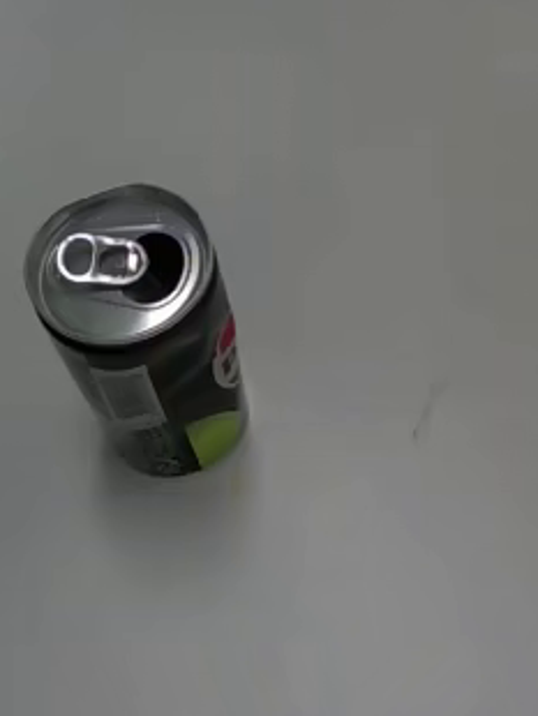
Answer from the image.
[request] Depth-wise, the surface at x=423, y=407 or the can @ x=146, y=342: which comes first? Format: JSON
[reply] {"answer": "can @ x=146, y=342"}
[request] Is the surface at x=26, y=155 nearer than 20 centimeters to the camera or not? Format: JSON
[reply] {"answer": false}
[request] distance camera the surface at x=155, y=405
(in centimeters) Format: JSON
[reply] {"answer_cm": 27.3}
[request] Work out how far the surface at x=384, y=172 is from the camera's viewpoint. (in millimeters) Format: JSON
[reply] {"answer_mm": 387}
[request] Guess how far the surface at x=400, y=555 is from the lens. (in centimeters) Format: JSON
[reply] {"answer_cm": 30.9}
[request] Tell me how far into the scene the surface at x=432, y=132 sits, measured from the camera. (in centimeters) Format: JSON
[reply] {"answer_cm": 39.5}
